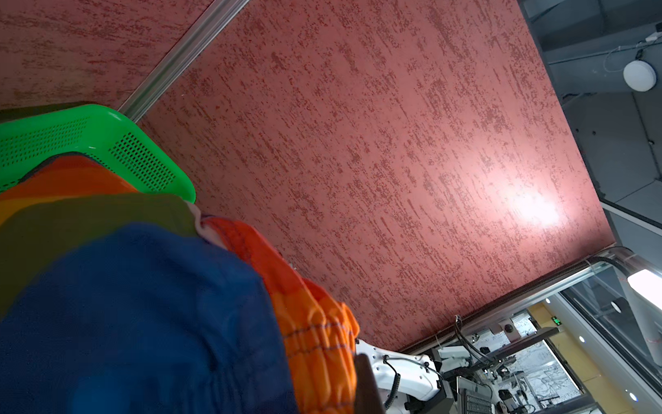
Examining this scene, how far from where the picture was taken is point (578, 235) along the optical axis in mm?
700

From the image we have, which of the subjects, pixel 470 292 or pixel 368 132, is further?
pixel 470 292

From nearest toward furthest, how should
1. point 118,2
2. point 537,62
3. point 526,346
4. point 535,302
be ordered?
point 118,2 → point 537,62 → point 526,346 → point 535,302

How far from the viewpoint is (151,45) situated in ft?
1.968

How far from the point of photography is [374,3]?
1.971 ft

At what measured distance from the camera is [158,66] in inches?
26.67

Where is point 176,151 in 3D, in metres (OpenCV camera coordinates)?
(-0.415, -0.138, 0.778)

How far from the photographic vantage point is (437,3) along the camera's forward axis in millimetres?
583

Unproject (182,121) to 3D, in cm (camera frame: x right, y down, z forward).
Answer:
(-38.3, -20.7, 74.7)

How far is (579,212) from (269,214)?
0.837 metres

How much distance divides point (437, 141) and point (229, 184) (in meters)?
0.568

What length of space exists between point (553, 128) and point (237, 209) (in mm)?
840

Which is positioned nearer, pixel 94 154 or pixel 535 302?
pixel 94 154

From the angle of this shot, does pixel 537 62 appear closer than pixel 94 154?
Yes

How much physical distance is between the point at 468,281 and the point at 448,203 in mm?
245

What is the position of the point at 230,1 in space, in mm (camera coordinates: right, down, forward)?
(-214, -413, 618)

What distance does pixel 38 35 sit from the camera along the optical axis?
0.420m

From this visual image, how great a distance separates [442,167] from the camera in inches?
27.26

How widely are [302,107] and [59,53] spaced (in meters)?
0.421

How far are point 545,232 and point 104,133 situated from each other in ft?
3.644

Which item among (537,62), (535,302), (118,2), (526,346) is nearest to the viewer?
(118,2)

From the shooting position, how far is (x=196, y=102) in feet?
2.380

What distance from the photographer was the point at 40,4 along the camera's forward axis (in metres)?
0.387
